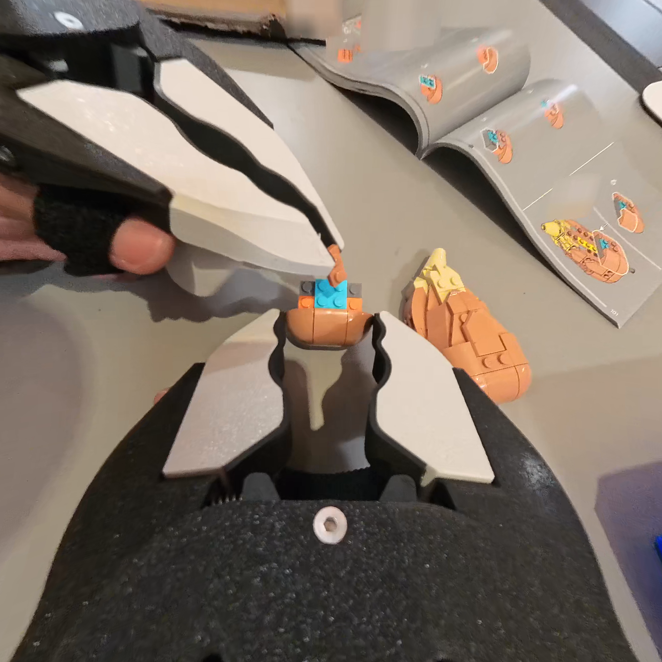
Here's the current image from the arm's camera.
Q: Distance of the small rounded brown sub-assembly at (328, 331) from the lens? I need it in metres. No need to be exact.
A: 0.14
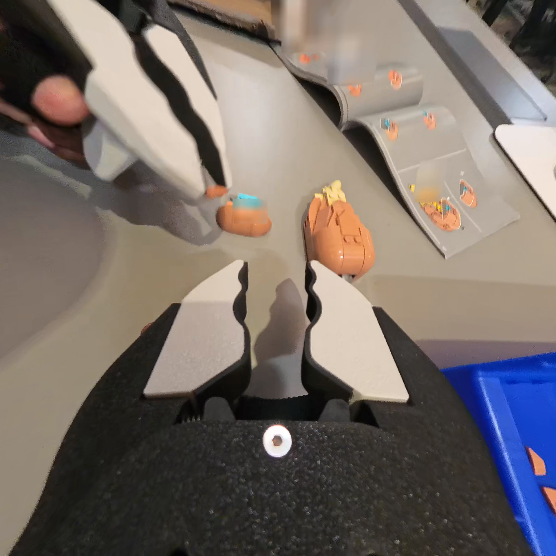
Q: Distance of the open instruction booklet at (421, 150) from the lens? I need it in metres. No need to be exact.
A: 0.25
